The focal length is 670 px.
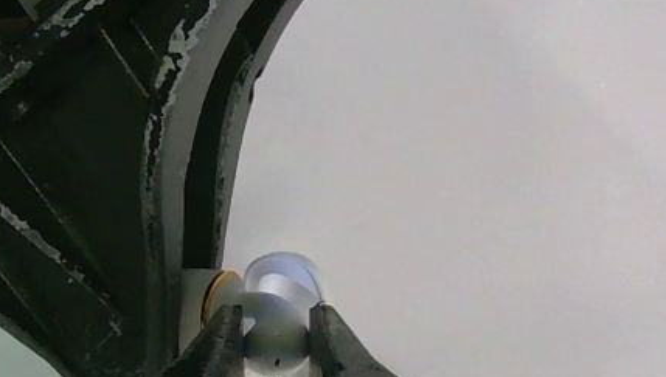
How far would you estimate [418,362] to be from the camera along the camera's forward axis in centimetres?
59.5

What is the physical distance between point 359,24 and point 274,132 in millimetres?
131

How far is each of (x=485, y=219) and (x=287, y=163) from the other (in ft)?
0.644

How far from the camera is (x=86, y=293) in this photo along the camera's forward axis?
137 millimetres

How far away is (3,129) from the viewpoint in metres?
0.123

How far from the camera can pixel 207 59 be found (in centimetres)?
11.4

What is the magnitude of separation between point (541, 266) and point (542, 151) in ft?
0.314

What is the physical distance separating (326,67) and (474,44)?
13.8 centimetres

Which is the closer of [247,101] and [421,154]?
[247,101]

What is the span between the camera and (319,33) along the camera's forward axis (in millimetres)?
660

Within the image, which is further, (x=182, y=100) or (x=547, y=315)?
(x=547, y=315)

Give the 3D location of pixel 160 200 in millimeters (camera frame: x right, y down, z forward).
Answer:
(-32, 2, 122)

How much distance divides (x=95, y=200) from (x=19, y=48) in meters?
0.032

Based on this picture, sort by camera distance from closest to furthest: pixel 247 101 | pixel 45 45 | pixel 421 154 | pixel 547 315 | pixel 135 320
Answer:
pixel 45 45 < pixel 135 320 < pixel 247 101 < pixel 547 315 < pixel 421 154

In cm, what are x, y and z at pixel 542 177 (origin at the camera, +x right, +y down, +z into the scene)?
(17.3, -0.8, 57.5)

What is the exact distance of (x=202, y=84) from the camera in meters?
0.118

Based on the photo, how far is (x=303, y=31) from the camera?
66.6 cm

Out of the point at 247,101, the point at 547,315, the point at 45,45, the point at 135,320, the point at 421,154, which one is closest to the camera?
the point at 45,45

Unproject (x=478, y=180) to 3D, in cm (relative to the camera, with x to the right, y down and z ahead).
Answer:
(12.4, -0.6, 59.2)

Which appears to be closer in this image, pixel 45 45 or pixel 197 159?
pixel 45 45

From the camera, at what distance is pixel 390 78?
0.628 m

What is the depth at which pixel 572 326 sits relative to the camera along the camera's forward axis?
0.556 meters

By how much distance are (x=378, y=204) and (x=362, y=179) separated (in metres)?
0.028
